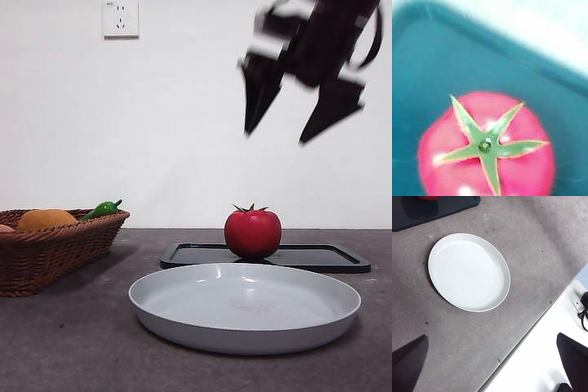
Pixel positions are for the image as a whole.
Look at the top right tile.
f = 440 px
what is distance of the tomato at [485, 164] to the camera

0.219 meters

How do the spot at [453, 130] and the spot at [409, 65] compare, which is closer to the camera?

the spot at [453, 130]

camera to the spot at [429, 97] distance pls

0.307 meters

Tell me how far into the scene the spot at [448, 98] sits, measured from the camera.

0.307 meters

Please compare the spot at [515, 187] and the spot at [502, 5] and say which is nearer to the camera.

the spot at [515, 187]

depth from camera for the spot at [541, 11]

0.333 meters

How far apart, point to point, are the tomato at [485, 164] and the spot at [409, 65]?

0.126 meters

